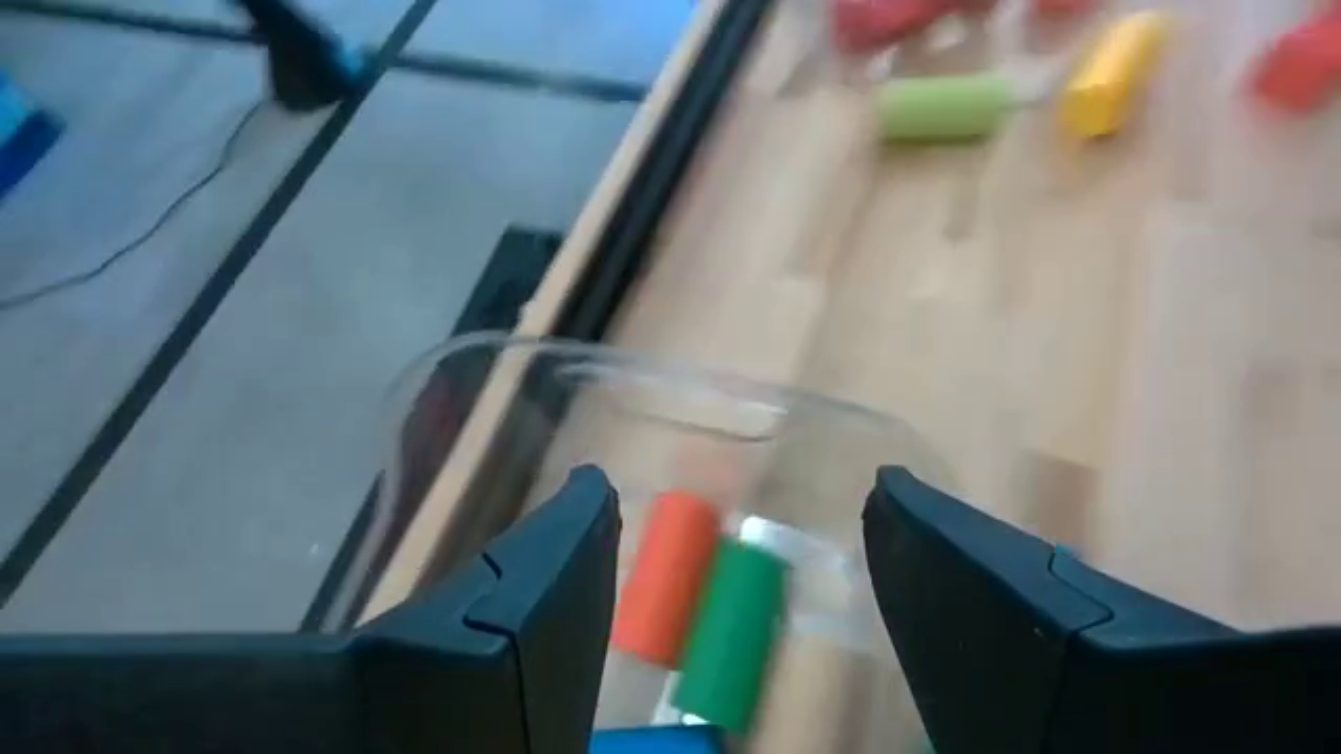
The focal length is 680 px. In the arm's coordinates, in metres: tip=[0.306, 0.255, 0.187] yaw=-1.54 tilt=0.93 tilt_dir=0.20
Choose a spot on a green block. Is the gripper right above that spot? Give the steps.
Green block: at (734, 614)
Where the gripper would land: (802, 661)
Error right in the picture: about -0.022 m
Error up in the picture: about 0.017 m
Picture right, in the arm's axes = (cos(yaw), sin(yaw)) = (cos(-1.54), sin(-1.54)) = (0.031, -1.000)
Picture up, in the arm's axes = (-sin(yaw), cos(yaw)) = (1.000, 0.031)
Move = error right * picture right + error up * picture up = -0.022 * (0.031, -1.000) + 0.017 * (1.000, 0.031) = (0.016, 0.023) m
New position = tip + move = (0.306, 0.255) + (0.016, 0.023) = (0.322, 0.278) m
Length of the move = sqrt(0.016^2 + 0.023^2) = 0.028 m
Lined up (within 0.02 m)? 0.028 >= 0.02, so no
